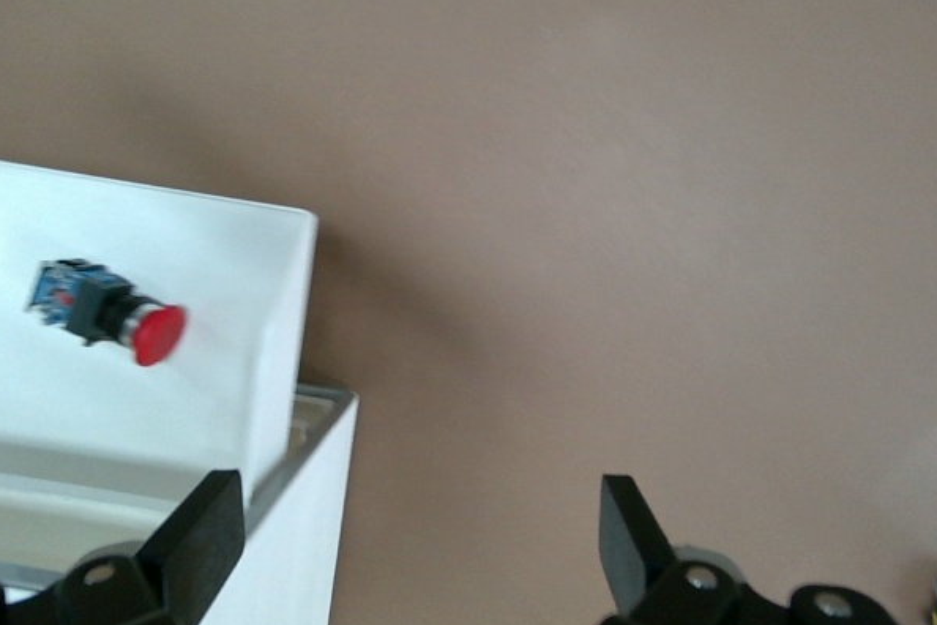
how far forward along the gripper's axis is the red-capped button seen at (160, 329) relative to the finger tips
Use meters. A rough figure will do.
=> 0.18 m.
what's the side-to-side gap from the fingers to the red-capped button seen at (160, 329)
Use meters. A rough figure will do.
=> Left: 0.16 m.
